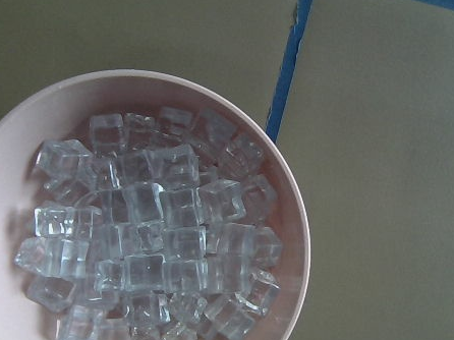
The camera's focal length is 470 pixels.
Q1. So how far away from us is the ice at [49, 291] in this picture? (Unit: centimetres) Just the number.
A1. 30.8

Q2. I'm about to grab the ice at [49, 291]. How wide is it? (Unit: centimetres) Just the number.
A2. 2.9

